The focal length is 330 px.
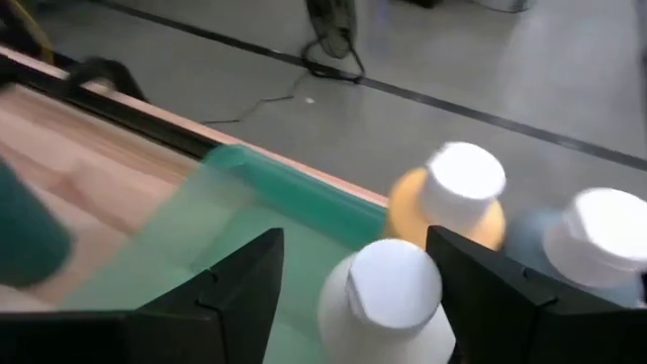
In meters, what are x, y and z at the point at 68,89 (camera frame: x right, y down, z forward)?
(-0.297, -0.105, 0.367)

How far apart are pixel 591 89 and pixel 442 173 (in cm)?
227.7

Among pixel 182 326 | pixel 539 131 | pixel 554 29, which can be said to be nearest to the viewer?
pixel 182 326

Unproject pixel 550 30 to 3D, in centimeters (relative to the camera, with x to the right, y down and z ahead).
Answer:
(149.6, -102.9, 220.7)

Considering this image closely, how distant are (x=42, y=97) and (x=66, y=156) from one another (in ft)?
0.401

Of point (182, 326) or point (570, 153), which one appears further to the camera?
point (570, 153)

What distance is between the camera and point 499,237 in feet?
0.443

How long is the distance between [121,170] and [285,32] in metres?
2.067

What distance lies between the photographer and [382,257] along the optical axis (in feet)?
0.318

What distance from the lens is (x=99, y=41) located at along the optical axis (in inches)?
82.81

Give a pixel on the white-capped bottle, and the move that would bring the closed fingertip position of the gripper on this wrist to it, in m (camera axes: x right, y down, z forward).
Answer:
(389,293), offset (0.006, 0.012, -0.019)

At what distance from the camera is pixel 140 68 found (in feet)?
6.301

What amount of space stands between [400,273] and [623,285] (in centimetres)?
8.5

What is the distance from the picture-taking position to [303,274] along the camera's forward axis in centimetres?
26.5

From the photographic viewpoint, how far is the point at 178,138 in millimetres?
344

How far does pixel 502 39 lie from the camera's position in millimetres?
2127

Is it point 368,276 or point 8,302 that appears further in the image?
point 8,302

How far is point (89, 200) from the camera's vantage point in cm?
30.8
